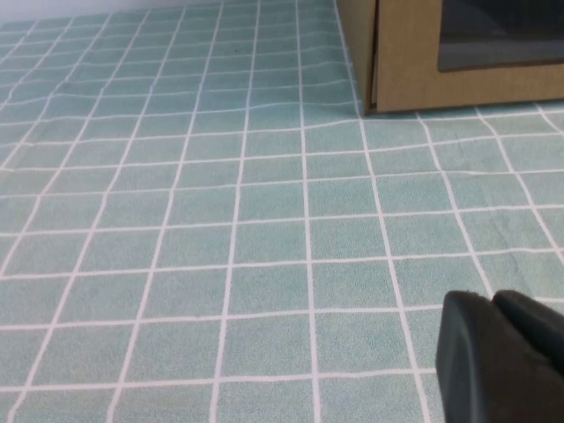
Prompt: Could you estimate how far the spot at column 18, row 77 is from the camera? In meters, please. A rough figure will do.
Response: 0.53 meters

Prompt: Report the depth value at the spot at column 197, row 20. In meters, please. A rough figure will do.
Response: 0.61 meters

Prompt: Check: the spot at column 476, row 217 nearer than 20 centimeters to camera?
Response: no

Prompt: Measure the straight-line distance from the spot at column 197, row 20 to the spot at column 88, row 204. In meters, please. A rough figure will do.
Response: 0.33 meters

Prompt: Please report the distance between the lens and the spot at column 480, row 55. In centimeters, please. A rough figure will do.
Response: 39 centimeters

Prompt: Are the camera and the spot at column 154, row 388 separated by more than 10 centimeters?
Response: yes

